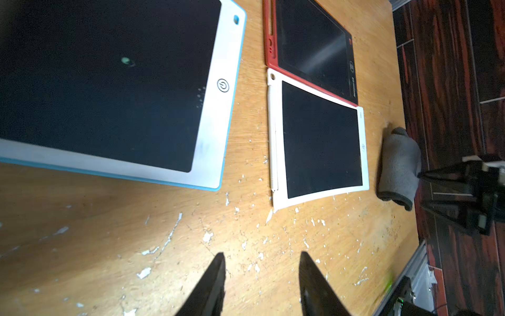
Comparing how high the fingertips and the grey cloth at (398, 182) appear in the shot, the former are lower.
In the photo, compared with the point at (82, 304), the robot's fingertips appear higher.
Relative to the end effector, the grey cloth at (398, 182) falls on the right.
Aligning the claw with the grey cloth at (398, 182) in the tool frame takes 285 millimetres right and 112 millimetres down.
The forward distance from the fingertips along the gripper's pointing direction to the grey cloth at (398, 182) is 238 millimetres.
